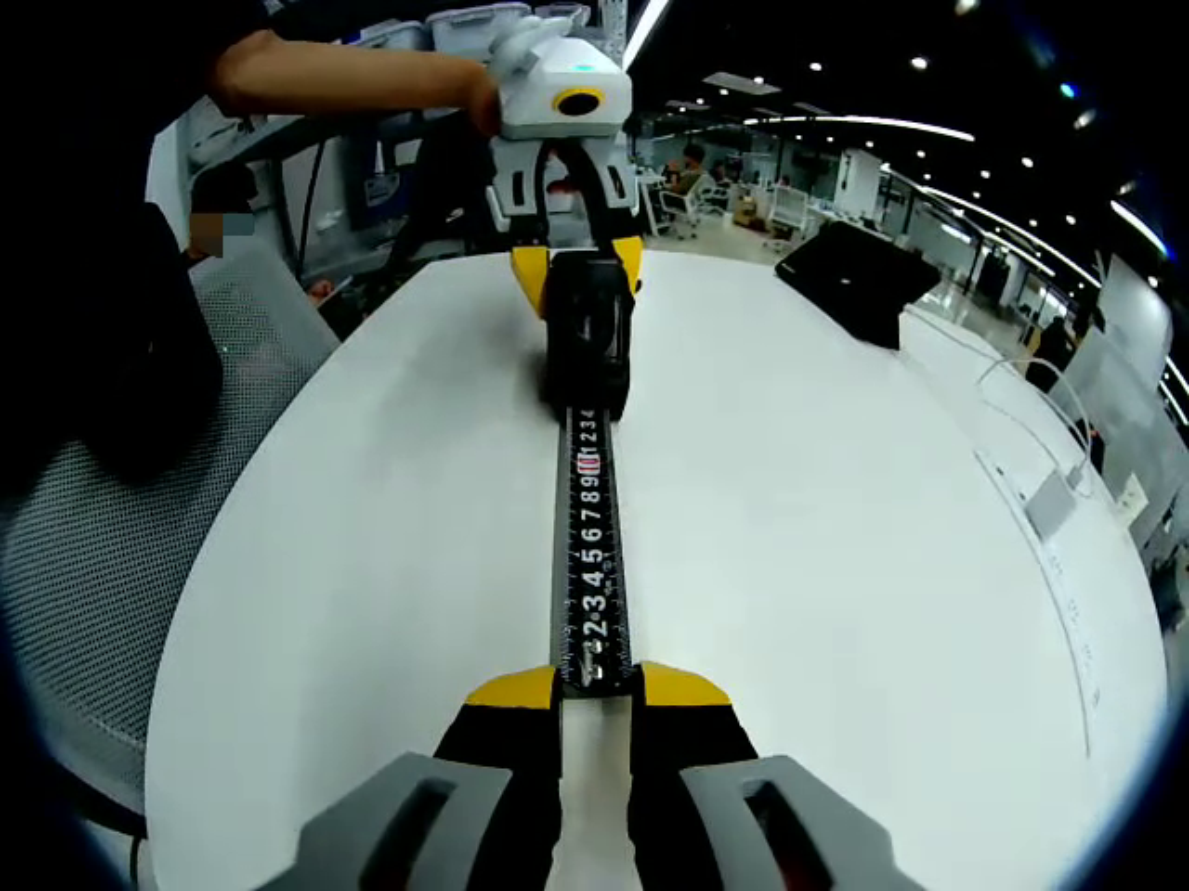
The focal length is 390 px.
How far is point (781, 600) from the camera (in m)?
0.150
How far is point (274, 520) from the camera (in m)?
0.166
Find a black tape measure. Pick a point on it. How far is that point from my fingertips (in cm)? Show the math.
Where the fingertips would meet: pixel (609, 652), depth ≈ 12.5 cm
Black tape measure: pixel (597, 645), depth ≈ 12.3 cm
Forward = object depth - fingertip depth = 12.3 - 12.5 = -0.2 cm
Right of the fingertips ≈ -0.4 cm
Down from the fingertips ≈ -0.4 cm
Distance = √(forward² + right² + down²) = √((-0.2)² + (-0.4)² + (-0.4)²) = 0.6 cm
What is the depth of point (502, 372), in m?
0.266
